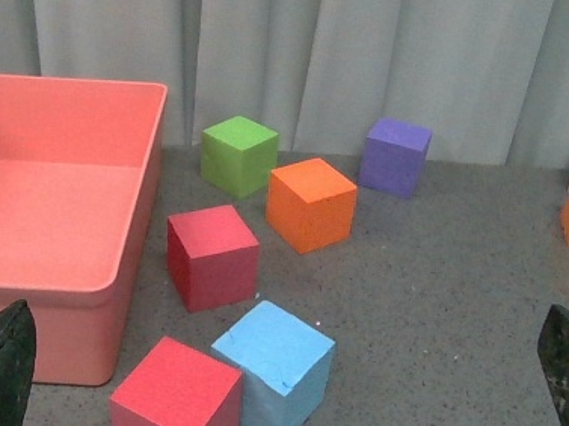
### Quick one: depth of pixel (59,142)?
655 millimeters.

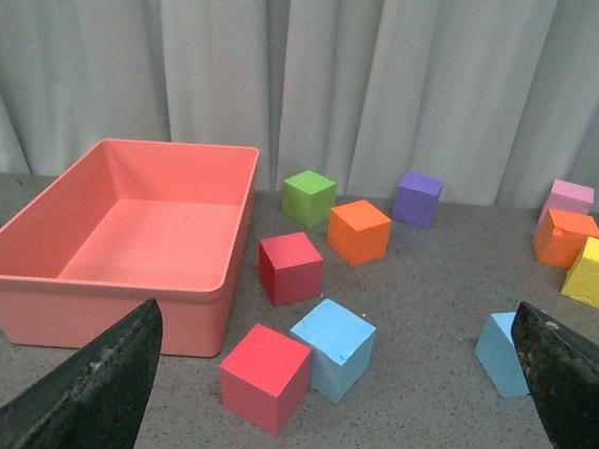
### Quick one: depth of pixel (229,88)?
662 millimeters.

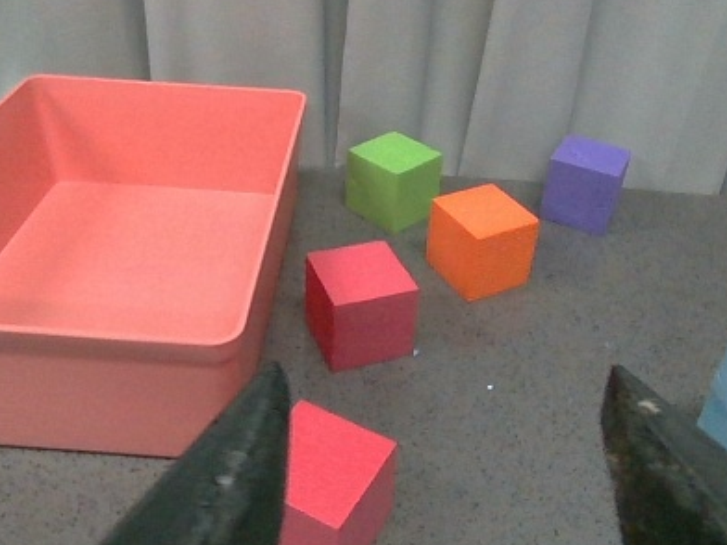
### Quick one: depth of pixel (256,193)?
690 millimeters.

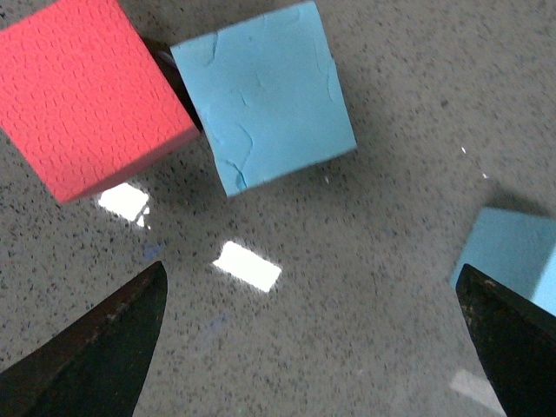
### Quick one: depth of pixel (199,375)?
211 millimeters.

